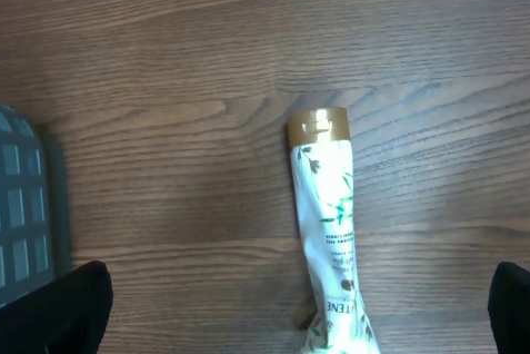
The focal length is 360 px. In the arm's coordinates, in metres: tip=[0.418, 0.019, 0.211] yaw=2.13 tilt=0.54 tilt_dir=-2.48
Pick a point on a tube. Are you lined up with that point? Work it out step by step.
Tube: pixel (328, 230)
Going straight down, the gripper lands at: (307, 219)
Gap right in the image ~ 0.015 m
Gap up in the image ~ -0.007 m
Image right, in the arm's axes = (cos(yaw), sin(yaw)) = (cos(2.13), sin(2.13)) = (-0.531, 0.848)
Image up, in the arm's axes = (-sin(yaw), cos(yaw)) = (-0.848, -0.531)
Move = gap right * image right + gap up * image up = 0.015 * (-0.531, 0.848) + (-0.007) * (-0.848, -0.531) = (-0.002, 0.016) m
Target = tip + move = (0.418, 0.019) + (-0.002, 0.016) = (0.416, 0.035) m
Distance to move = sqrt((-0.002)**2 + 0.016**2) = 0.016 m
Lined up (within 0.02 m)? 0.016 < 0.02, so yes
